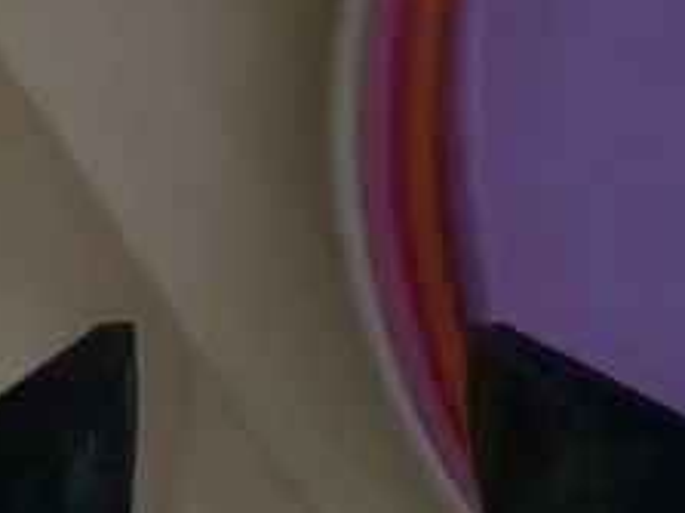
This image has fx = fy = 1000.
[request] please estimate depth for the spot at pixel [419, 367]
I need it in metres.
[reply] The depth is 0.146 metres.
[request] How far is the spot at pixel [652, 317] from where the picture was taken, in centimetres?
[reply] Its depth is about 17.1 centimetres.
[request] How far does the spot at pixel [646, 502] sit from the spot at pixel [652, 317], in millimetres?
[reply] Estimated: 100 millimetres.
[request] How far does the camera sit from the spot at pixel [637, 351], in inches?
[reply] Close to 6.6 inches.
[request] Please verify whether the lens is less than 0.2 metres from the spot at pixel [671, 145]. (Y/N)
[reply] Y
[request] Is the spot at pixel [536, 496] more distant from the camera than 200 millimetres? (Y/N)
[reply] N
